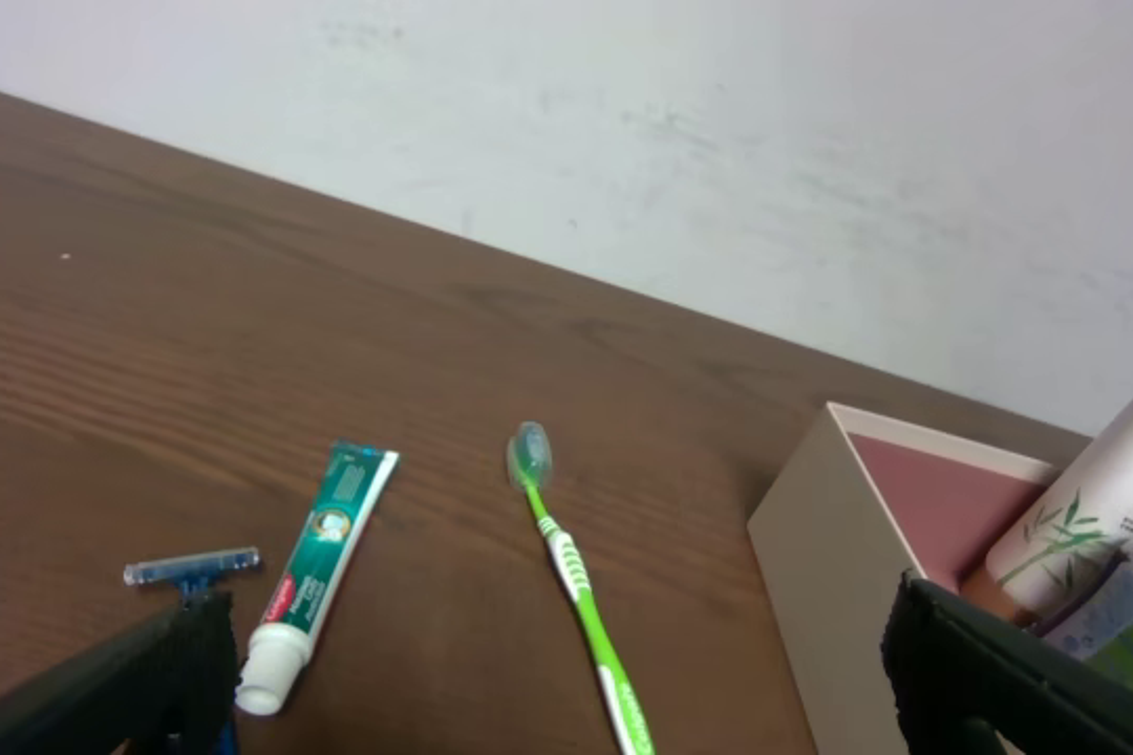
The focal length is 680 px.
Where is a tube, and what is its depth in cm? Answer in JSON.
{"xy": [359, 470], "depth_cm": 33.0}
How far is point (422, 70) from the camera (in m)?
0.541
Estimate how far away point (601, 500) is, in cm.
37.6
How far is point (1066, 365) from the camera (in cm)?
64.1
